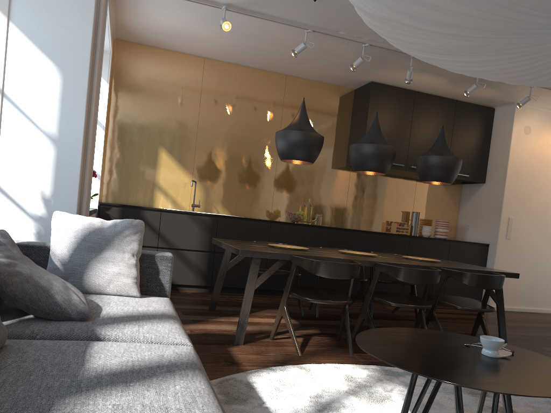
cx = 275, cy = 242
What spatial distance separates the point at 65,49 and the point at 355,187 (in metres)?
4.49

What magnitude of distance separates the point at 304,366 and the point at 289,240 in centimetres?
275

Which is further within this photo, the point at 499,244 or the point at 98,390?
the point at 499,244

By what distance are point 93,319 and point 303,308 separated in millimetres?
3321

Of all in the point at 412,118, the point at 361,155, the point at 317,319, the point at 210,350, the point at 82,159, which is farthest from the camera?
the point at 412,118

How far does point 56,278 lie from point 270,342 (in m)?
1.86

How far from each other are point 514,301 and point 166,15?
5662 millimetres

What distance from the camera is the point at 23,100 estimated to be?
278 centimetres

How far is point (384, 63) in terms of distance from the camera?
17.6 feet

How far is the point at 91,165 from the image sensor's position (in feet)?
12.3

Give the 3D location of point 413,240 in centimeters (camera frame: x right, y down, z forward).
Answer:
(179, -3, 616)

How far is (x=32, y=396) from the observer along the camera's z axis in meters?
1.13

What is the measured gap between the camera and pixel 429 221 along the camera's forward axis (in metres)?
7.03

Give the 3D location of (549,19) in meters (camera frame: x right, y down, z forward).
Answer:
(0.63, -0.52, 1.10)

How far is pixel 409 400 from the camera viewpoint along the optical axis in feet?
6.12

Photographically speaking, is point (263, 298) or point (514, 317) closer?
point (263, 298)

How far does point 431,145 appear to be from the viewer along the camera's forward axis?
252 inches

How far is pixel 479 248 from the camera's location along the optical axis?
6.49 meters

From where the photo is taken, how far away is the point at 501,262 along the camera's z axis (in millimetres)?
6450

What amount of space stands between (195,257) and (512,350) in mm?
3836

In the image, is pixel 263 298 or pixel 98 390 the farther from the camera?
pixel 263 298

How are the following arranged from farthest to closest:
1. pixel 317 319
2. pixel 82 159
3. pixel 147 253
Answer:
pixel 317 319 > pixel 82 159 > pixel 147 253

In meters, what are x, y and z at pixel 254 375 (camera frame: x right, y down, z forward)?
(-0.12, 0.77, 2.75)
